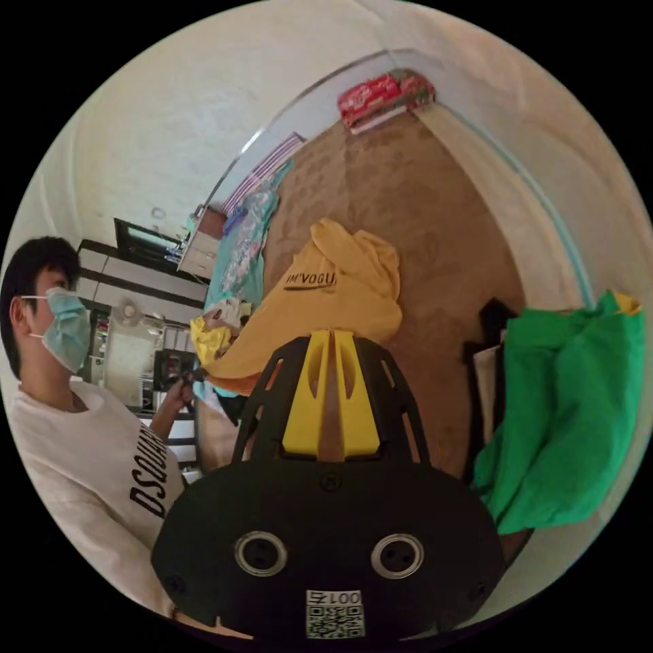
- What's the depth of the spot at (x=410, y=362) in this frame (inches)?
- Roughly 16.4 inches from the viewpoint.
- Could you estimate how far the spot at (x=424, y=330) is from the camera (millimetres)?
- The spot at (x=424, y=330) sits about 408 millimetres away.
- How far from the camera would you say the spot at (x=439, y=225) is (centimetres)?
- It's roughly 41.7 centimetres from the lens.
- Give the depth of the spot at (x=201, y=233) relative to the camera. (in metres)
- Looks like 1.774 metres.
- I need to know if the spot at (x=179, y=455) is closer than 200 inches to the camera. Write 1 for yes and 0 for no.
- 1
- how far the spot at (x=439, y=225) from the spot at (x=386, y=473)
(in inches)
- Just about 22.3 inches.
